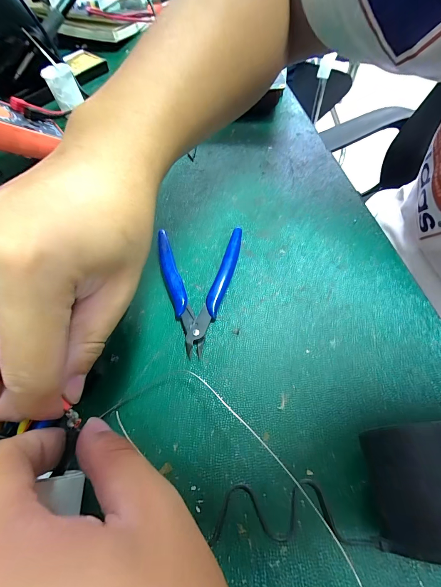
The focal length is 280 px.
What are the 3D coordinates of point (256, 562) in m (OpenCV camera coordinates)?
(0.020, 0.148, 0.152)

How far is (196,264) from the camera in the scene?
0.258m

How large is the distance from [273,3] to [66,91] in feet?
1.022

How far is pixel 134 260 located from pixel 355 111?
54.20 inches

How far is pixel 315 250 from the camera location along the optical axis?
256 mm

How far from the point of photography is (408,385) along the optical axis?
0.635ft

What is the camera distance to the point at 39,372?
10.0cm

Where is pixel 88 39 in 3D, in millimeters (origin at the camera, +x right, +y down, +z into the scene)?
(-240, -464, 514)

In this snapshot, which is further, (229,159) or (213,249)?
(229,159)

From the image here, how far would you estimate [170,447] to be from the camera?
0.183m

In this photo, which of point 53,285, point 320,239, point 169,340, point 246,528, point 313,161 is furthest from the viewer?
point 313,161

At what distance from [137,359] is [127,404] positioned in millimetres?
33

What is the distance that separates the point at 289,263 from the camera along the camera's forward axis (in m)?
0.250

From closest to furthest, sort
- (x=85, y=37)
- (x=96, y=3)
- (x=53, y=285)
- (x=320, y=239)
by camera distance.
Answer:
1. (x=53, y=285)
2. (x=320, y=239)
3. (x=85, y=37)
4. (x=96, y=3)

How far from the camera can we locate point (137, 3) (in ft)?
2.024

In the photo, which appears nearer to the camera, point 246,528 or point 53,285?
point 53,285

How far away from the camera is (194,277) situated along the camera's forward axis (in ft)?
0.823

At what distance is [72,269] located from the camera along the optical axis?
0.102 m

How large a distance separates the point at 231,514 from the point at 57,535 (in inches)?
4.89

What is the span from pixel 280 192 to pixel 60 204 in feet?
0.784

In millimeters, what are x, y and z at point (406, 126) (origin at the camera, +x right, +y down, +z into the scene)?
(371, -334, 563)

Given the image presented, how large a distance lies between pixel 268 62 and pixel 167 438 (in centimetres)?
28.3

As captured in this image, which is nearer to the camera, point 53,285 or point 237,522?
point 53,285
